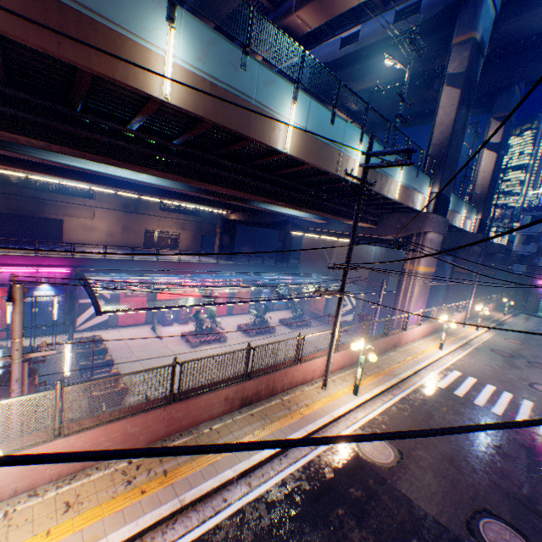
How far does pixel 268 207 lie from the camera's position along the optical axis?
22.5 m

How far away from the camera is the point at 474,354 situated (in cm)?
1889

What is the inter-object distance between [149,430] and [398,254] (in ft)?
131

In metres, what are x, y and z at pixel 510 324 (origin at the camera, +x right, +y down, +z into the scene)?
(26.94, 6.06, 30.52)

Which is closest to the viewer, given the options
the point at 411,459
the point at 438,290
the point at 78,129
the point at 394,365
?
the point at 411,459

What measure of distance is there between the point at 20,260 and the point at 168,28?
77.3ft

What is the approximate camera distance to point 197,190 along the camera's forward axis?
18234 mm

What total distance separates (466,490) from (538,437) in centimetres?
573

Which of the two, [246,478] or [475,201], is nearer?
[246,478]

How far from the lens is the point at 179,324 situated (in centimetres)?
3127

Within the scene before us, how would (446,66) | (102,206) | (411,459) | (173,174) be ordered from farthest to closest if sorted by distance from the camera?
(102,206) > (446,66) > (173,174) > (411,459)

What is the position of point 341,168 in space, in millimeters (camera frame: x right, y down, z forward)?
(3582, -5169, 13727)

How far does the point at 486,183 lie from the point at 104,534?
39141mm

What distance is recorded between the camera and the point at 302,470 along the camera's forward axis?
24.3ft

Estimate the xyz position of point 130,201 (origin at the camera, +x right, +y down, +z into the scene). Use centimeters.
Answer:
(-2321, -1143, 4488)

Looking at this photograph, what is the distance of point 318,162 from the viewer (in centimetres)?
1255

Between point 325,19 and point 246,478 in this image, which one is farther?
point 325,19

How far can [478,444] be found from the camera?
9586 millimetres

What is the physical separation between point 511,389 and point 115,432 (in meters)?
18.4

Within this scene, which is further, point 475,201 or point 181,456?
point 475,201

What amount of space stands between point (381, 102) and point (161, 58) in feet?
119

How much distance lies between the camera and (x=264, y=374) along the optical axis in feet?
31.2

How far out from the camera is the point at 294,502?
6492 millimetres
